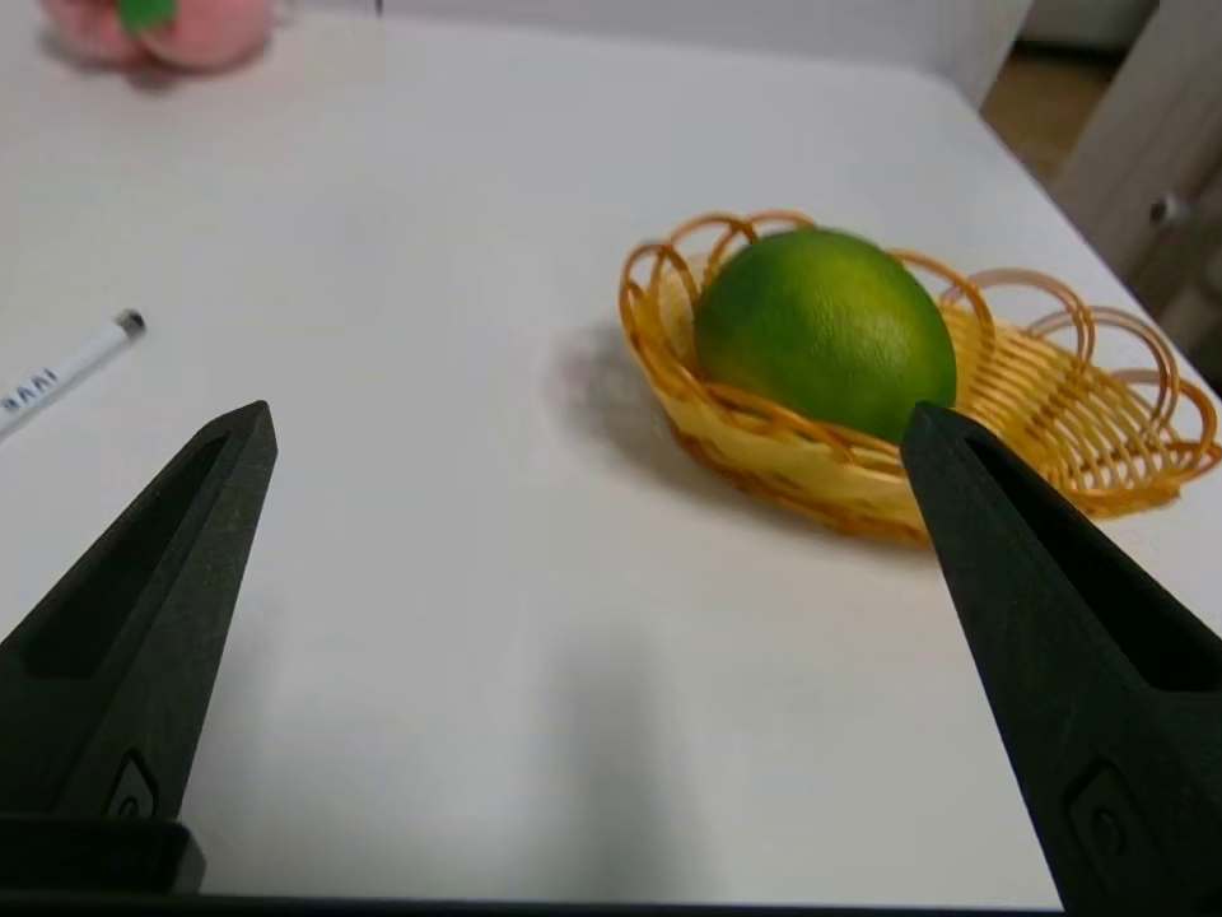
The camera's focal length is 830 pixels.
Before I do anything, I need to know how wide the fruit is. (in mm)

Approximately 56 mm.

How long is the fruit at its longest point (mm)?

It comes to about 79 mm.

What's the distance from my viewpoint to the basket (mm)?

That's 248 mm.

